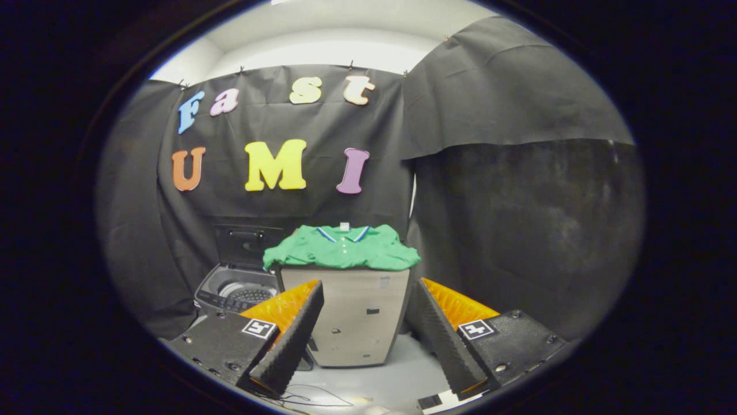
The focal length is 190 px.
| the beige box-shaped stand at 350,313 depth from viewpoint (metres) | 0.457 |
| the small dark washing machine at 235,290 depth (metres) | 0.584 |
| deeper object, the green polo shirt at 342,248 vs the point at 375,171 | point at 375,171 |
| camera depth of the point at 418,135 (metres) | 0.832 |
